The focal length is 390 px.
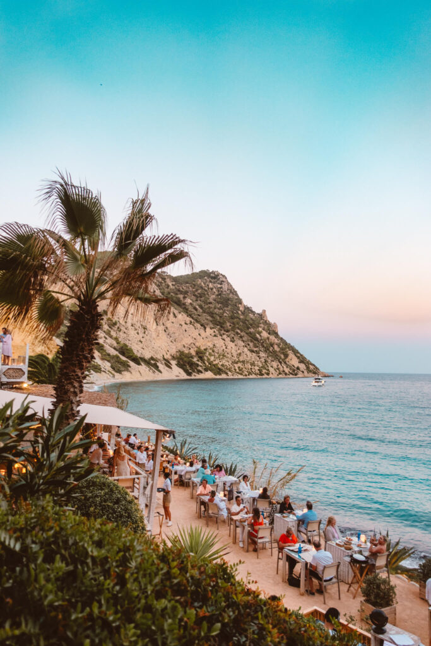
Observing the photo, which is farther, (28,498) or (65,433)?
(65,433)

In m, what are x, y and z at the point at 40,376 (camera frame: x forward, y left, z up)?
(22.69, 10.21, -3.11)

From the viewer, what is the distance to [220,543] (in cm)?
1007

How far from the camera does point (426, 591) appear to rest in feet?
23.0

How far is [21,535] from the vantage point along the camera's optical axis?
7.75 feet

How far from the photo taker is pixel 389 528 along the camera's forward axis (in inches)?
669

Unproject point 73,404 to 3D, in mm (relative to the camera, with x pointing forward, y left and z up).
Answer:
(7508, 2744, -1579)

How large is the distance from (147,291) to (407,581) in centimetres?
910

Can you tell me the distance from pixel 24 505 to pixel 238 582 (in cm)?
169

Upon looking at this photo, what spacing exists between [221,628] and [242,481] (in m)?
13.0

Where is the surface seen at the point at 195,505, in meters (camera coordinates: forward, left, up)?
(13.12, 0.66, -6.17)

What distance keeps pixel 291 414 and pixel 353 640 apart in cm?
5758

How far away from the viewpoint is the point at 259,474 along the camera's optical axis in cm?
2370

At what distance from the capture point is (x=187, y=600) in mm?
2320

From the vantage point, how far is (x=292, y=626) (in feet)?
8.64

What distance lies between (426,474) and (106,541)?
1241 inches

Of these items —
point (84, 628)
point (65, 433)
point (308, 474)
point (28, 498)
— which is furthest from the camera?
point (308, 474)

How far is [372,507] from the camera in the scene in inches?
782

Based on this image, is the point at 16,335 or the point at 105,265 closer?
the point at 105,265

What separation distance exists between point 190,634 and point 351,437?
4319cm

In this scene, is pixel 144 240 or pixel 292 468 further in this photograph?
pixel 292 468

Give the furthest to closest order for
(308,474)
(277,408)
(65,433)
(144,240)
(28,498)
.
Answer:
(277,408), (308,474), (144,240), (65,433), (28,498)

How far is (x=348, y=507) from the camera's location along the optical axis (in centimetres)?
1927
